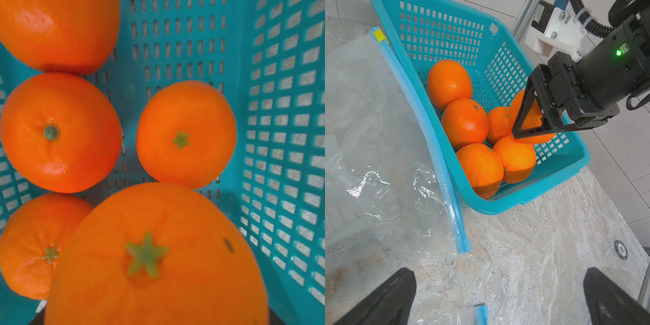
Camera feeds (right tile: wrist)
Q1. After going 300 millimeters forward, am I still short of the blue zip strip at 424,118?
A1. no

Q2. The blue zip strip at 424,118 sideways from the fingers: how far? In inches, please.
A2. Measured sideways from the fingers, the position of the blue zip strip at 424,118 is 3 inches left.

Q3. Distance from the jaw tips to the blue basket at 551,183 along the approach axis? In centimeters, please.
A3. For the fingertips to be even with the blue basket at 551,183, the arm must advance 15 centimeters.

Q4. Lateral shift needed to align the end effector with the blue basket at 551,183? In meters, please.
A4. To line the gripper up with the blue basket at 551,183, it needs to move 0.07 meters right.

